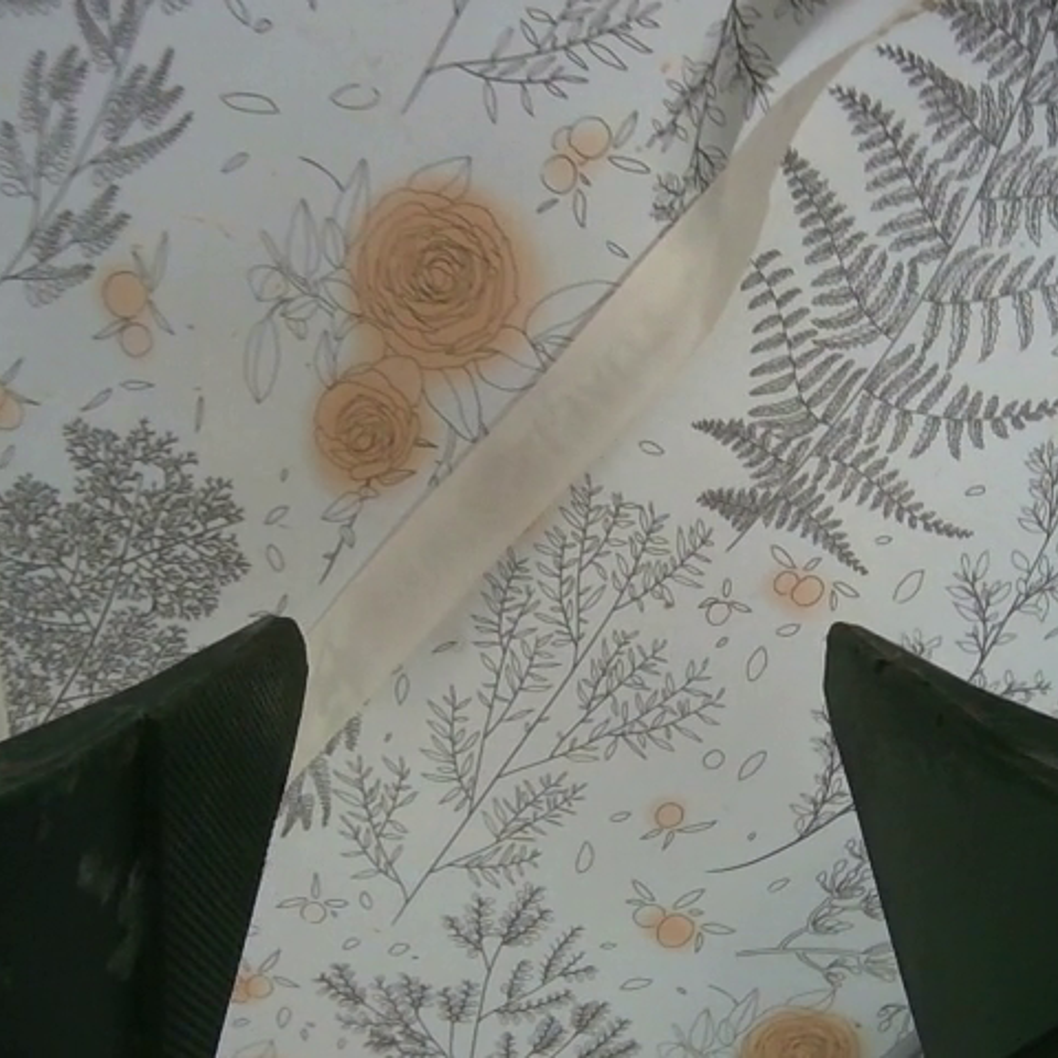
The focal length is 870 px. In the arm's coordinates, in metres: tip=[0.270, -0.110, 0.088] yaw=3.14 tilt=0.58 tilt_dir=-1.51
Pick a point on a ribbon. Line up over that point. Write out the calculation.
Ribbon: pixel (563, 417)
Where the gripper would land: (578, 513)
Gap right in the picture ≈ -0.003 m
Gap up in the picture ≈ 0.025 m
Picture right, in the arm's axes = (cos(yaw), sin(yaw)) = (cos(3.14), sin(3.14)) = (-1.000, 0.002)
Picture up, in the arm's axes = (-sin(yaw), cos(yaw)) = (-0.002, -1.000)
Move = gap right × picture right + gap up × picture up = -0.003 × (-1.000, 0.002) + 0.025 × (-0.002, -1.000) = (0.003, -0.025) m
Target = tip + move = (0.270, -0.110) + (0.003, -0.025) = (0.273, -0.135) m
Length of the move = √(0.003² + (-0.025)²) = 0.025 m
Lined up already (within 0.02 m)? 0.025 ≥ 0.02, so no
